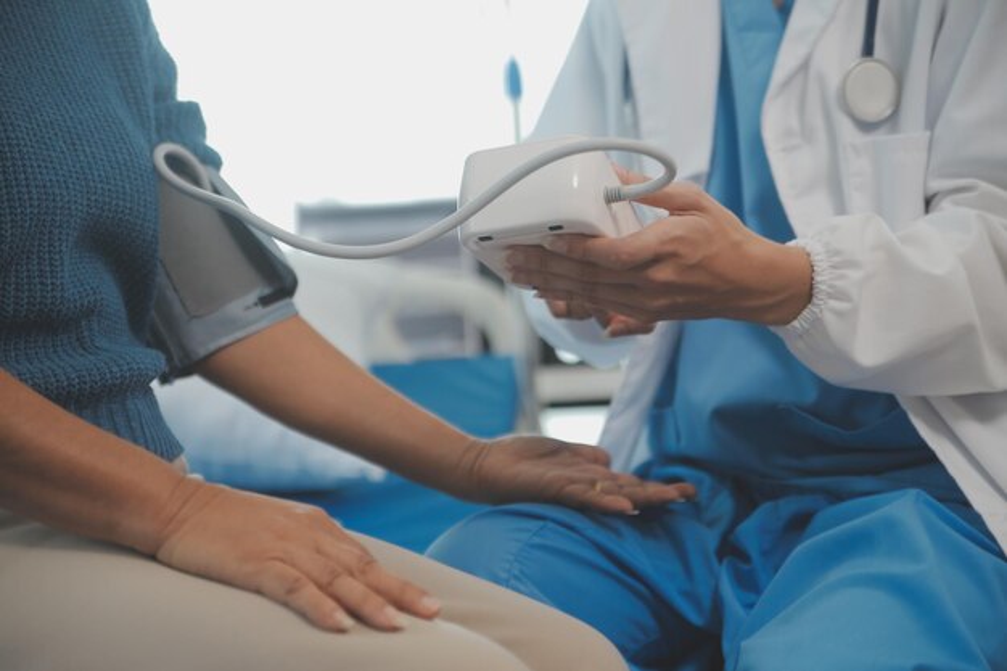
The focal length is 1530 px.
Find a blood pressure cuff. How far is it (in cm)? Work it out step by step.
Position in the image: (213, 280)
Edges: (190, 372), (216, 176)
Size in pixels = sqrt((216 - 190)^2 + (372 - 176)^2) = 198 px
Actual size: about 14.0 cm
Distance = focal length * actual size / size in pixels = 1530 * 14.0 / 198 = 108.2 cm
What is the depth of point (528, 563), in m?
1.071
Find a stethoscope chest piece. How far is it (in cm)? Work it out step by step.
Position in the image: (871, 90)
Edges: (867, 58), (874, 123)
Size in pixels = sqrt((874 - 867)^2 + (123 - 58)^2) = 65 px
Actual size: about 4.7 cm
Distance = focal length * actual size / size in pixels = 1530 * 4.7 / 65 = 110.6 cm
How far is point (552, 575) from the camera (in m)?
1.070
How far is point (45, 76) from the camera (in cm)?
93.0
